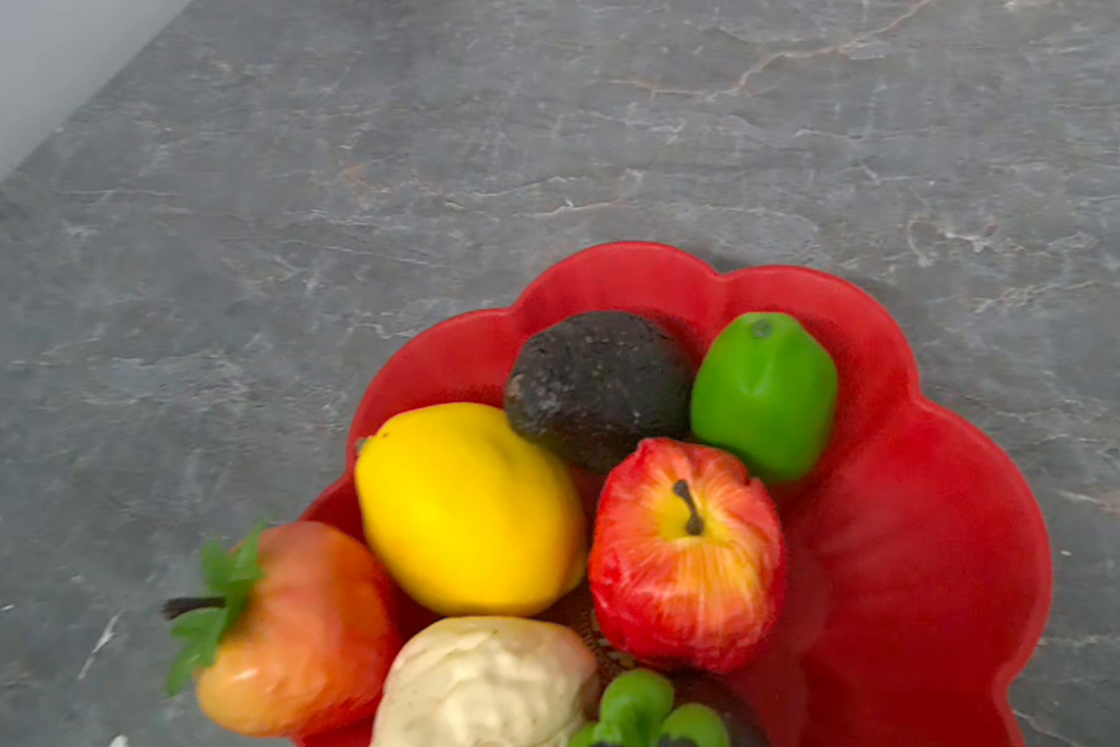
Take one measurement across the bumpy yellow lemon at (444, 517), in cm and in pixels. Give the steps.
Real span ≈ 7.2 cm
Edges: (365, 533), (576, 491)
Span in the image = √((576 − 365)² + (533 − 491)²) = 215 px
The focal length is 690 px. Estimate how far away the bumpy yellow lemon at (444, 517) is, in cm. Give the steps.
Distance = focal length × real span ÷ span in the image = 690 × 7.2 ÷ 215 = 23.1 cm
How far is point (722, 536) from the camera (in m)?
0.205
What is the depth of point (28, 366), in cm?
39.0
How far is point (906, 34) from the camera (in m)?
0.394
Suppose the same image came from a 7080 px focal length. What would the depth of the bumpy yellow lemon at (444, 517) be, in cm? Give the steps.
Distance = focal length × real span ÷ span in the image = 7080 × 7.2 ÷ 215 = 237.1 cm
